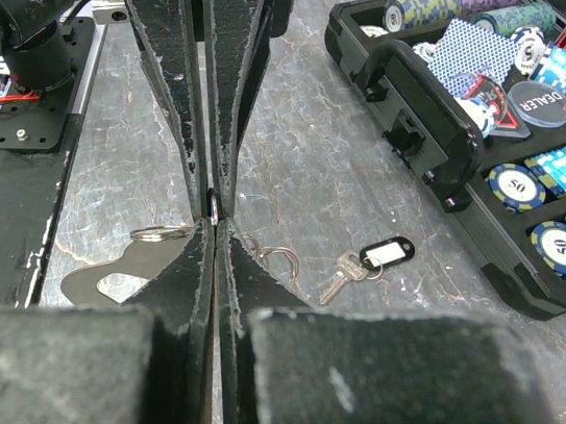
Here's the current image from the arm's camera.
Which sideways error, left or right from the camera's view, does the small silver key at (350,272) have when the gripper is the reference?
Right
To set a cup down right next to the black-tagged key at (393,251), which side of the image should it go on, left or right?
Right
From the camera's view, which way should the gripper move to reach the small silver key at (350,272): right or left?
Right
